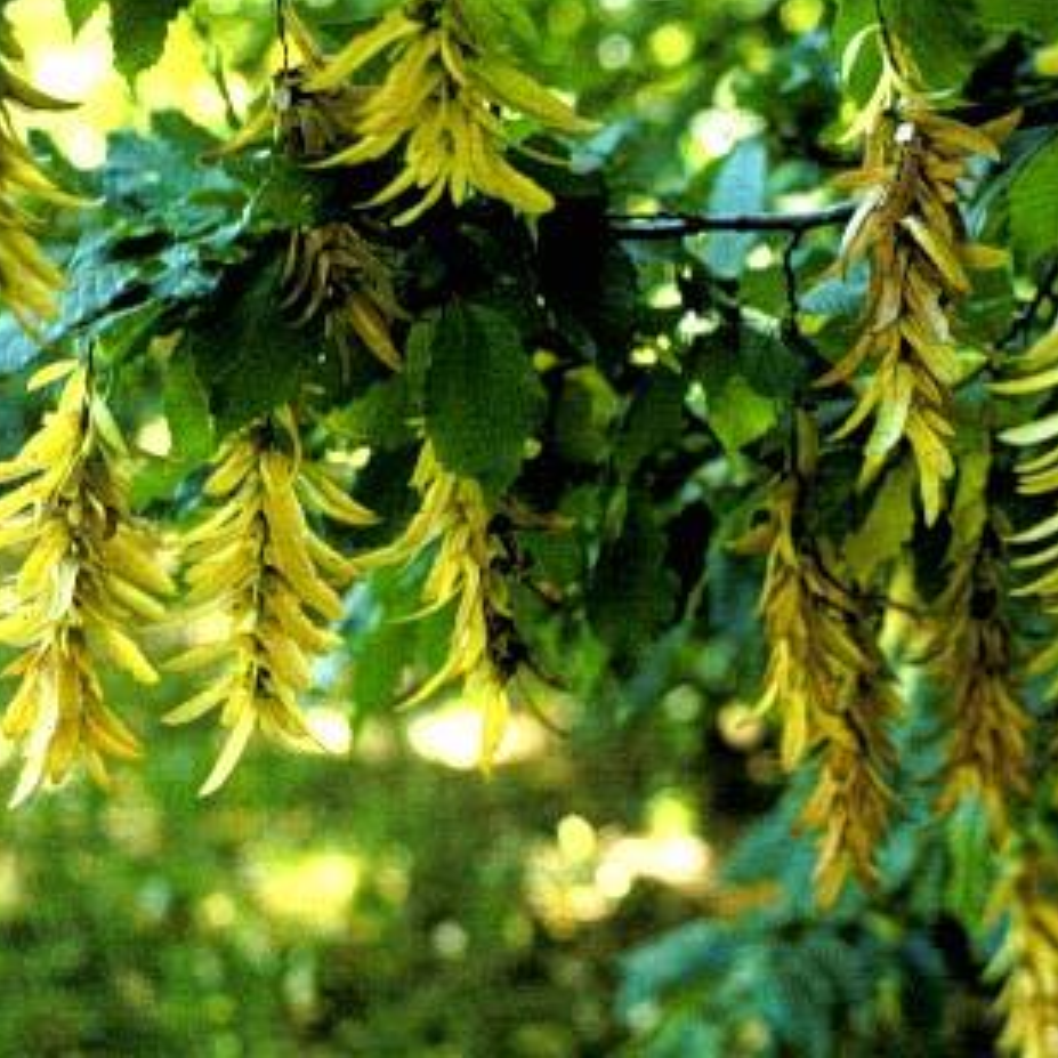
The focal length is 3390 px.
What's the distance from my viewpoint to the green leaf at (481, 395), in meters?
0.673

